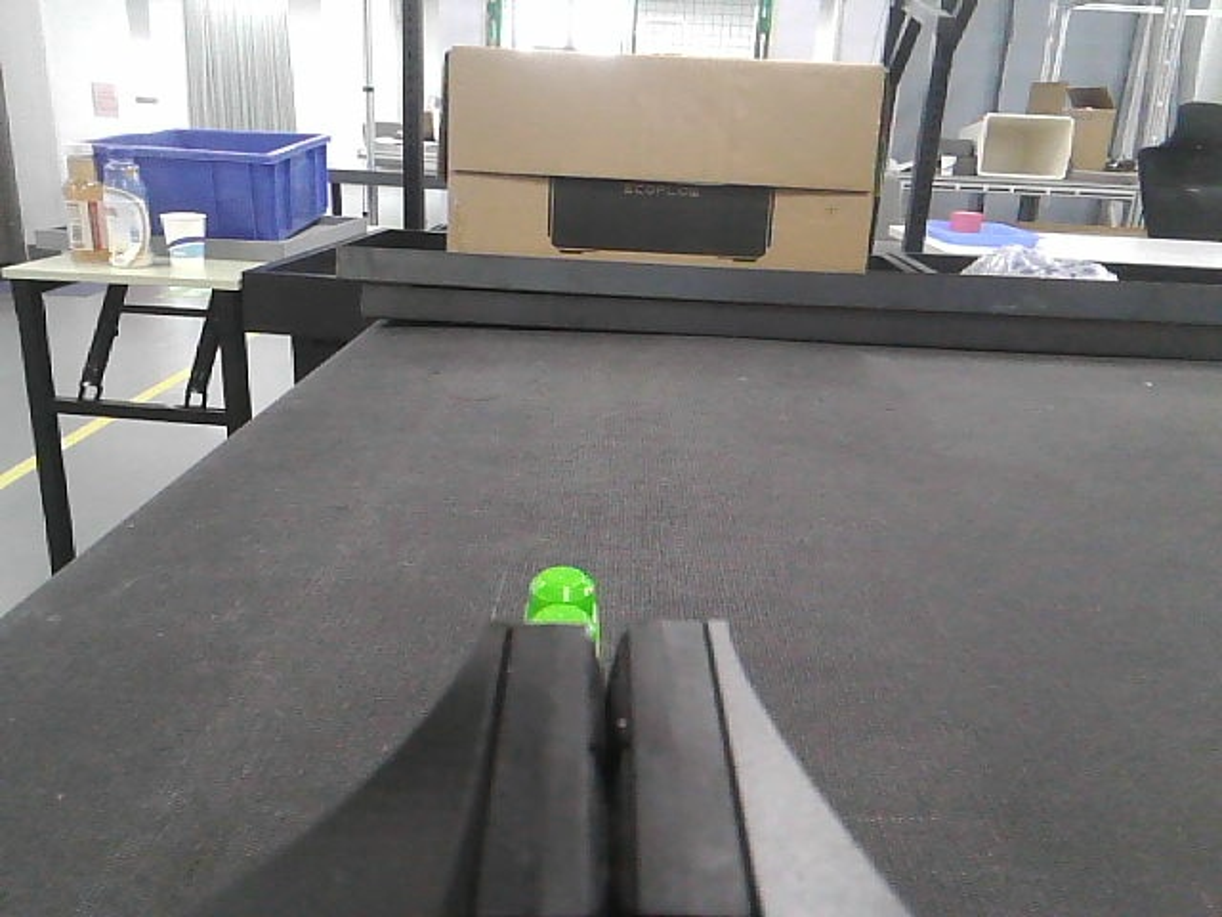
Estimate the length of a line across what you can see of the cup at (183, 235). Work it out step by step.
True span ≈ 6.9 cm
Endpoints: (183, 213), (183, 260)
Span in the image = 260 − 213 = 47 px
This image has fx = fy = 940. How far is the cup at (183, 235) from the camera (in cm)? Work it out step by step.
Distance = focal length × true span ÷ span in the image = 940 × 6.9 ÷ 47 = 138.0 cm
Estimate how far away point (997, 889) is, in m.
0.301
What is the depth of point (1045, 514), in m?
0.594
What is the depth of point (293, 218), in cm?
152.8
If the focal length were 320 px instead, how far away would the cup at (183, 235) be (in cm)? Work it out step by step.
Distance = focal length × true span ÷ span in the image = 320 × 6.9 ÷ 47 = 47.0 cm
